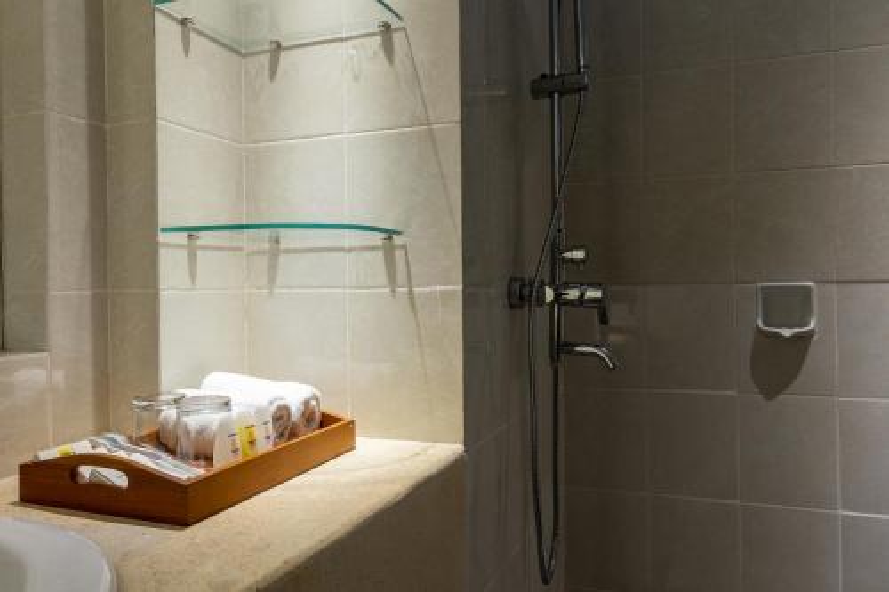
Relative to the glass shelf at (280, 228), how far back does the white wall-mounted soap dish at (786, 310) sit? by 56 cm
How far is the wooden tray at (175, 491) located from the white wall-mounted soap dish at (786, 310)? approx 132 cm
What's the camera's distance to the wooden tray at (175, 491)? I'd say 113 cm.
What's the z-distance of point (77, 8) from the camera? Depth: 142 cm.
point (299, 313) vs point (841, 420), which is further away Point (841, 420) lies farther out.
